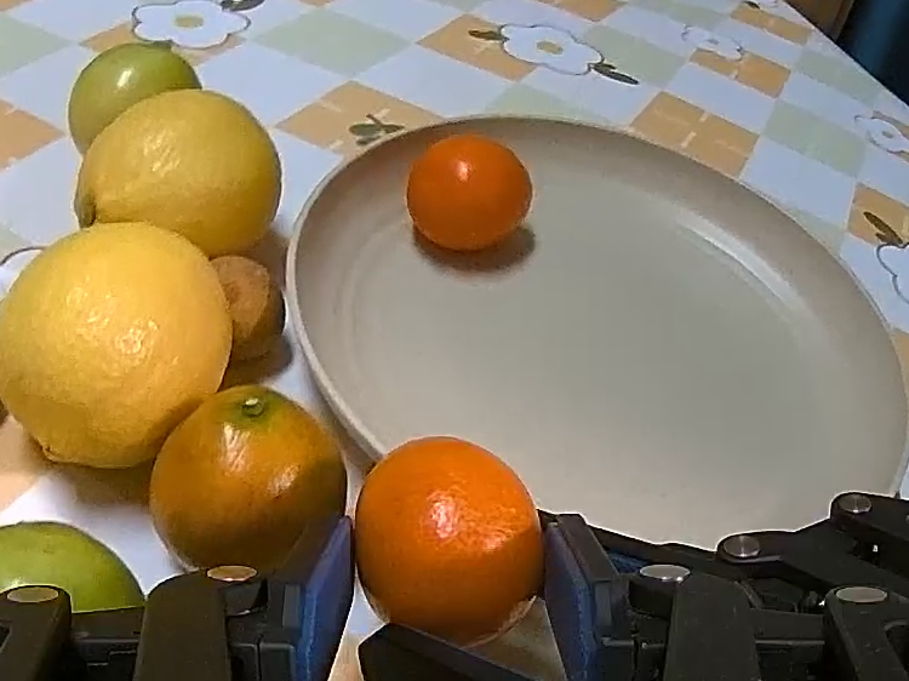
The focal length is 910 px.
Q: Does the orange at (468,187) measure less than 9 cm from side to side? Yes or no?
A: Yes
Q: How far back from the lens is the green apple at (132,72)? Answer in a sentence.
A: Seen from the camera, the green apple at (132,72) lies at a depth of 27.4 cm.
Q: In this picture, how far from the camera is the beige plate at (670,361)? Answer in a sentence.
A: The beige plate at (670,361) is at a depth of 27.9 cm.
